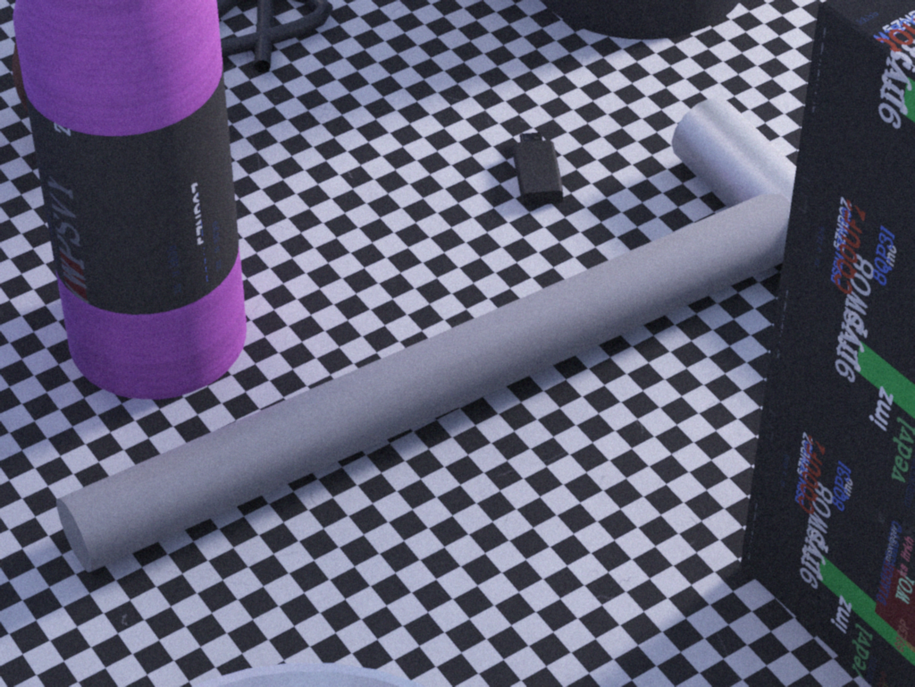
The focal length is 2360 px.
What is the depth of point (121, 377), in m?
0.771
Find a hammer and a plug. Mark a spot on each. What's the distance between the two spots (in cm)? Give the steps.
Hammer: at (457, 354), depth ≈ 75.7 cm
Plug: at (537, 170), depth ≈ 84.4 cm
Difference in the image plane ≈ 7.1 cm
Depth difference = 84.4 − 75.7 = 8.7 cm
Straight-line distance = √(difference in the image plane² + depth difference²) = √(7.1² + 8.7²) = 11.2 cm
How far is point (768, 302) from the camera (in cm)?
80.8
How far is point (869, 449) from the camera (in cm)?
64.0
